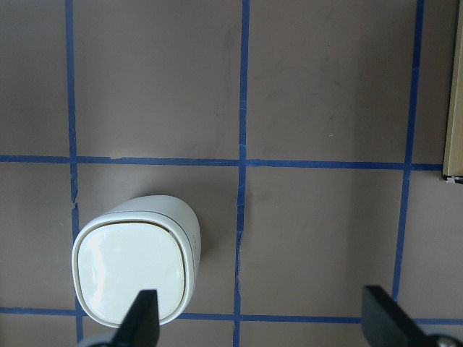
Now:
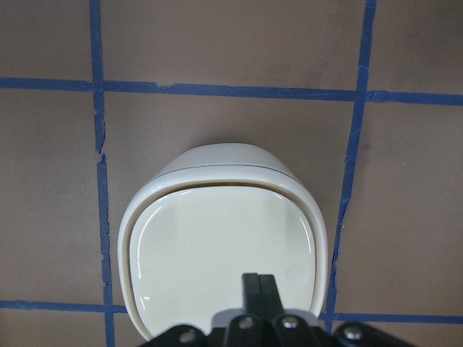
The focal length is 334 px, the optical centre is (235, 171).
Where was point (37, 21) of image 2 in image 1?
[36, 121]
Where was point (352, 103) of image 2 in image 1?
[238, 167]
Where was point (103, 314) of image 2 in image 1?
[74, 316]
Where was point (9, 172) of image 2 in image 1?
[13, 216]
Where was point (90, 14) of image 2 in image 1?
[68, 116]
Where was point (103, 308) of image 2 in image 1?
[75, 312]
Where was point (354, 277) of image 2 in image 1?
[252, 288]
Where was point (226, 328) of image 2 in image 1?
on the gripper
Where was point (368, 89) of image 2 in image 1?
[247, 158]
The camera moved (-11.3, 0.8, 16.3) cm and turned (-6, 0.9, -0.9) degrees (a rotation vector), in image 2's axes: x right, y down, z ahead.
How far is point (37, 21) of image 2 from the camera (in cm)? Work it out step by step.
Match in image 1: (36, 121)
Lens distortion: small
Without the rotation = (36, 121) rotated by (6, -0.9, 0.9) degrees = (25, 81)
Shift in y = 81 - 21 = 60 px
Pixels from centre = 81 - 171 = -90 px
Depth = (focal length * move down - pixels from centre * move ahead) / shift = (334 * 0.8 - (-90) * 16.3) / 60 = (267.2 - (-1467)) / 60 = 1734.2 / 60 = 28.9 cm
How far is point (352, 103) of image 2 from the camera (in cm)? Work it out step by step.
Match in image 1: (238, 167)
Lens distortion: small
Without the rotation = (238, 167) rotated by (6, -0.9, 0.9) degrees = (233, 132)
Shift in x = 233 - 352 = -119 px
Pixels from centre = 233 - 235 = -2 px
Depth = (focal length * move right - pixels from centre * move ahead) / shift = (334 * (-11.3) - (-2) * 16.3) / (-119) = (-3774.2 - (-32.6)) / (-119) = -3741.6 / (-119) = 31.4 cm
